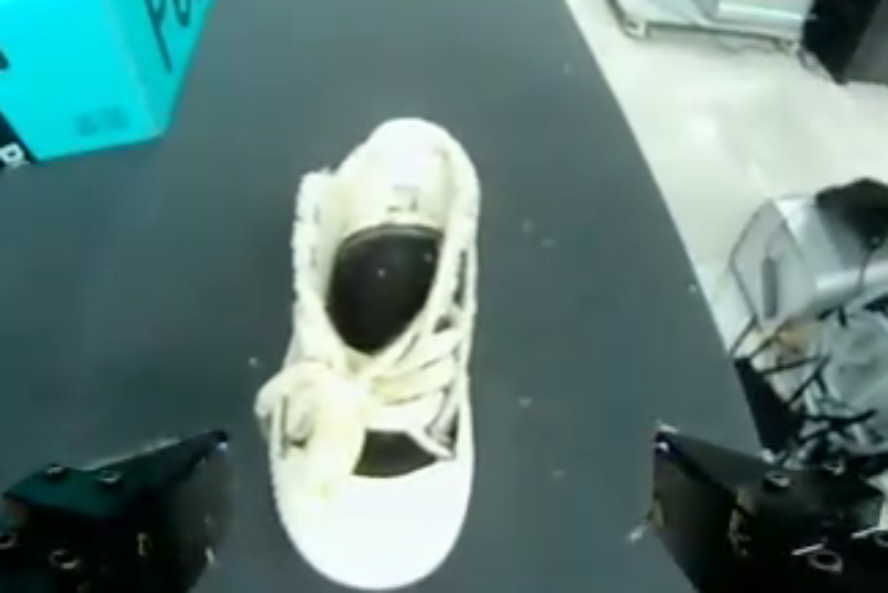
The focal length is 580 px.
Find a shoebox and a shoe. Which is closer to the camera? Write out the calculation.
Shoebox: pixel (56, 20), depth: about 30.5 cm
Shoe: pixel (370, 364), depth: about 23.3 cm
Depths: 23.3 < 30.5
Closer: shoe
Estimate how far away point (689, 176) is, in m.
1.439
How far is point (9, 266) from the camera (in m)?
0.338
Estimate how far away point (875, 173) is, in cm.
154.3
